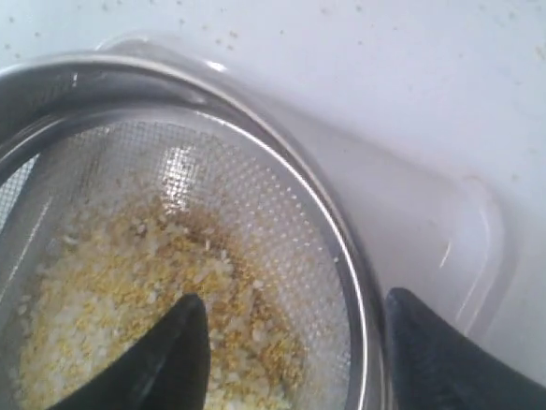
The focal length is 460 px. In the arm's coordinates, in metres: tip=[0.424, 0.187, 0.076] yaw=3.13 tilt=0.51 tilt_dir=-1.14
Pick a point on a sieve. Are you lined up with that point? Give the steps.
Sieve: at (101, 133)
Spot straight below the gripper: (322, 309)
Error right in the image ~ -0.096 m
Error up in the image ~ 0.072 m
Image right, in the arm's axes = (cos(yaw), sin(yaw)) = (cos(3.13), sin(3.13)) = (-1.000, 0.012)
Image up, in the arm's axes = (-sin(yaw), cos(yaw)) = (-0.012, -1.000)
Move = error right * image right + error up * image up = -0.096 * (-1.000, 0.012) + 0.072 * (-0.012, -1.000) = (0.095, -0.073) m
New position = tip + move = (0.424, 0.187) + (0.095, -0.073) = (0.519, 0.114) m
Distance to move = sqrt(0.095**2 + (-0.073)**2) = 0.120 m
Lined up (within 0.02 m)? 0.120 >= 0.02, so no
